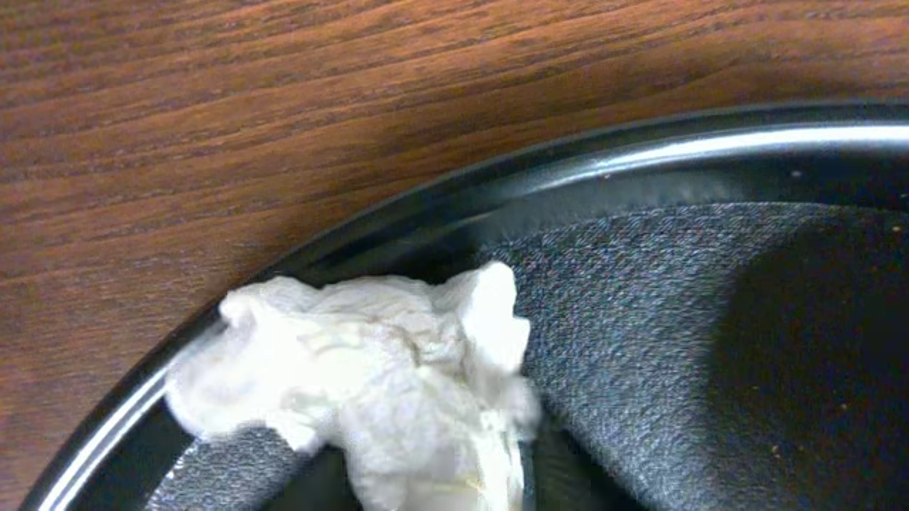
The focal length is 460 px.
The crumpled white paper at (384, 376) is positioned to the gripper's left.
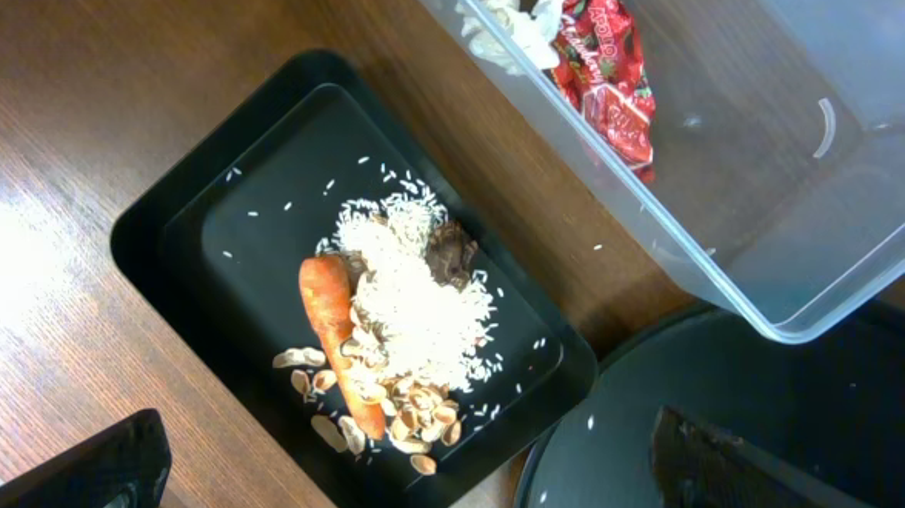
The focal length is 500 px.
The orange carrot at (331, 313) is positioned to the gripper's left.
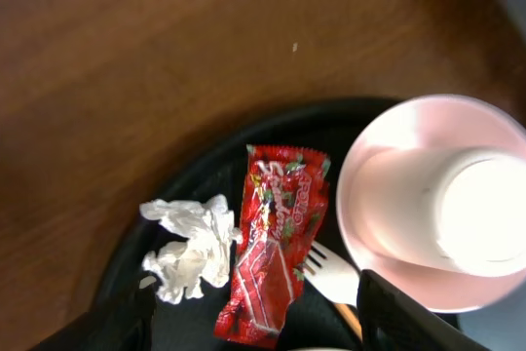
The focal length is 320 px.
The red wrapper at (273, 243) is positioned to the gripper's right.
